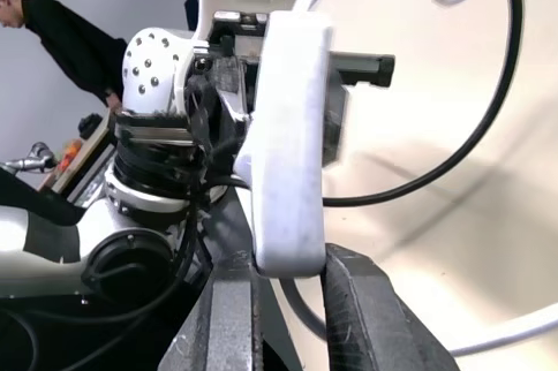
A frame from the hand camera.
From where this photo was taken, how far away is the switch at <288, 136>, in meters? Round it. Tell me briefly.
The range from the camera to the switch at <288, 136> is 0.09 meters.
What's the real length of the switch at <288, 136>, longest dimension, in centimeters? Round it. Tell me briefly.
At its longest, the switch at <288, 136> measures roughly 5 centimeters.
